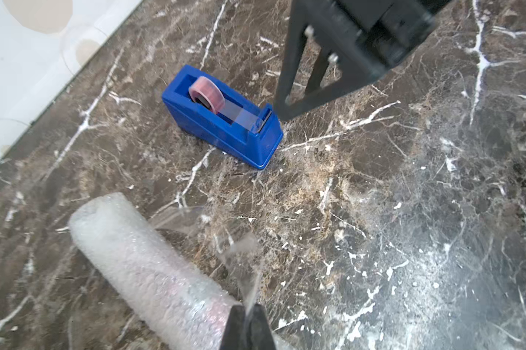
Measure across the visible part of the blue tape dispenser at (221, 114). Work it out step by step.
True size ≈ 15.9 cm
Edges: (168, 86), (278, 144)
Apparent size = √((278 − 168)² + (144 − 86)²) = 124 px
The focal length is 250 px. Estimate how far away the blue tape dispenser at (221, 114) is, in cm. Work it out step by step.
Depth = focal length × true size / apparent size = 250 × 15.9 / 124 = 32.1 cm
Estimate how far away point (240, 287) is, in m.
0.28
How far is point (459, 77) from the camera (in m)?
0.34
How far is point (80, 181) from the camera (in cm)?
37.2
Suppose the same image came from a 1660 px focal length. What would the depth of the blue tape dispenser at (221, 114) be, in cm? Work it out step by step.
Depth = focal length × true size / apparent size = 1660 × 15.9 / 124 = 212.9 cm
